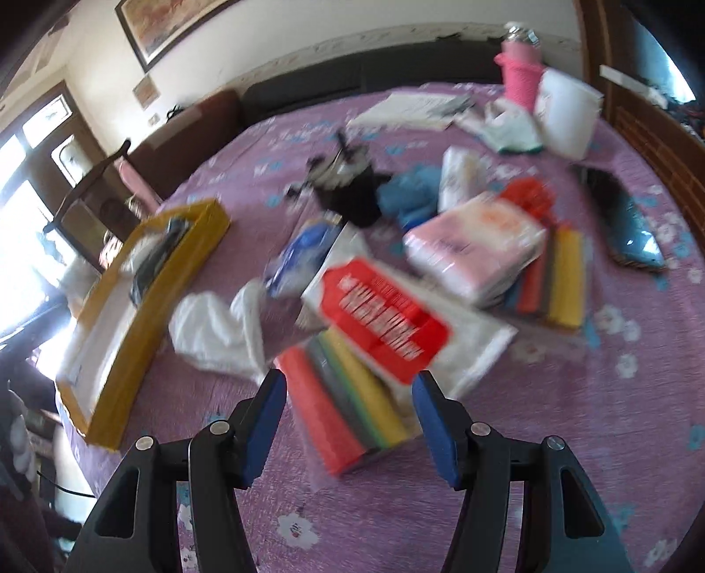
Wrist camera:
**how far away is the blue packet at <304, 256> from the camera in this shot
No need to be exact.**
185 mm

**Which is more close to camera, pixel <559, 180> or the red-and-white pack at <384, 318>?**
The red-and-white pack at <384, 318>

**depth of the pink tissue pack at <476, 247>
No need to be exact.**
130 mm

**depth of pixel <510, 175>
No need to be exact.**
218 mm

**Of pixel <331, 156> and pixel <349, 143>, which lies nearer to the camera?**
Pixel <331, 156>

**Pick the farther one: pixel <546, 136> or pixel <459, 312>.**
Pixel <546, 136>

